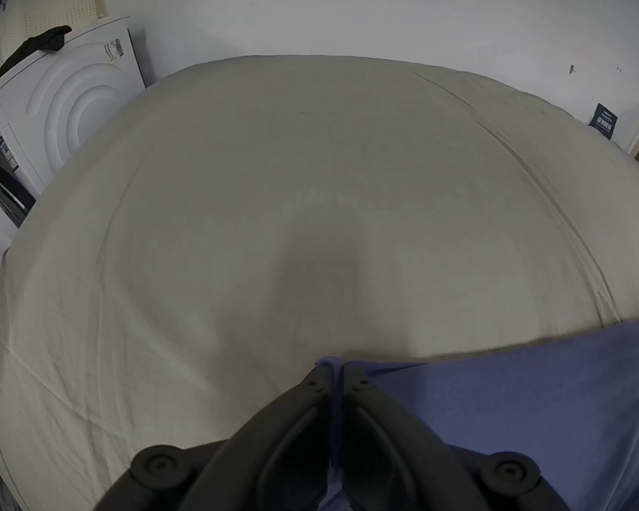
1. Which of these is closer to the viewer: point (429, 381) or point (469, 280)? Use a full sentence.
Point (429, 381) and point (469, 280) differ in depth, and the closer of them is point (429, 381).
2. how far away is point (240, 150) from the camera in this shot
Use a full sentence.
The image puts point (240, 150) at a depth of 23.4 cm.
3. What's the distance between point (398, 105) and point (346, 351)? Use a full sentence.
A string stretched from point (398, 105) to point (346, 351) would measure 32.3 cm.
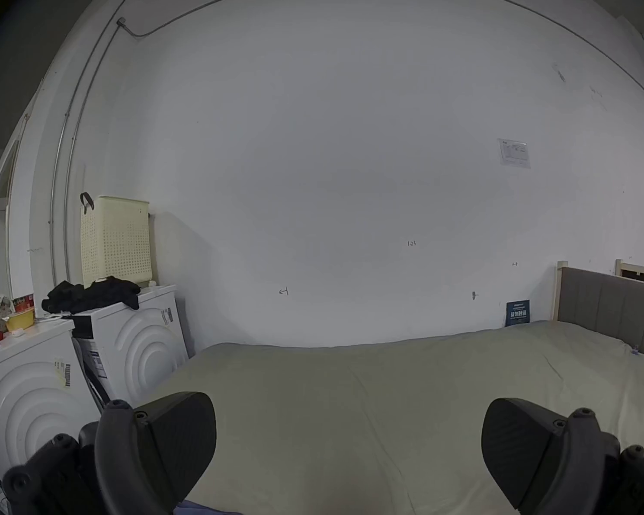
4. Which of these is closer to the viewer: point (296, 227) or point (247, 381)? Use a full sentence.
Point (296, 227) and point (247, 381) differ in depth, and the closer of them is point (247, 381).
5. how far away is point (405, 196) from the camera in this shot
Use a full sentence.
The image puts point (405, 196) at a depth of 112.4 cm.
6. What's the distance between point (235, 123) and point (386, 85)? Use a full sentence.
A string stretched from point (235, 123) to point (386, 85) would measure 83.9 cm.
